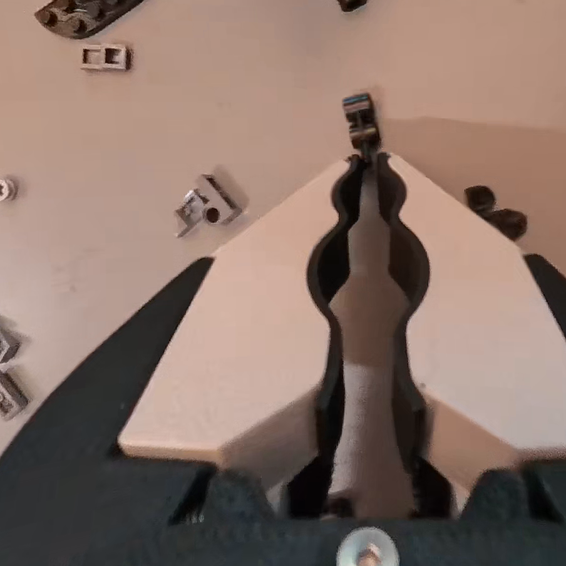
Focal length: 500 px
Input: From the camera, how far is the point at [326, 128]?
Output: 15.1 centimetres.
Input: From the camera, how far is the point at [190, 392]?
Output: 7.6 centimetres.
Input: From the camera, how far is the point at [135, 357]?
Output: 8.3 centimetres.
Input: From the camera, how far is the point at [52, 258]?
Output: 19.1 centimetres.
